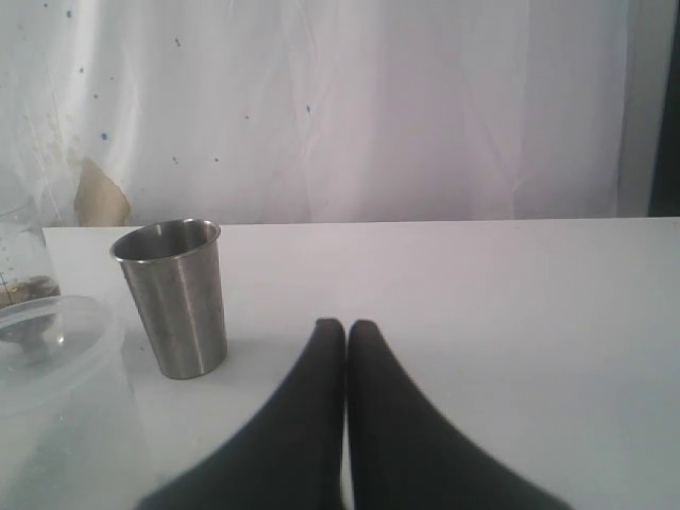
The camera is separated from the spot at pixel <423, 157> by 0.773 m.
The spot at pixel <166, 121> sits deeper in the scene than the spot at pixel <485, 20>, by 0.168 m.
Subtracting the depth of the spot at pixel <237, 367> from that of the spot at pixel <537, 99> gives 0.264 m.
The spot at pixel <424, 116> is at a depth of 0.750 m.
Along the camera's viewing axis, the spot at pixel <390, 165> is 0.789 m out.
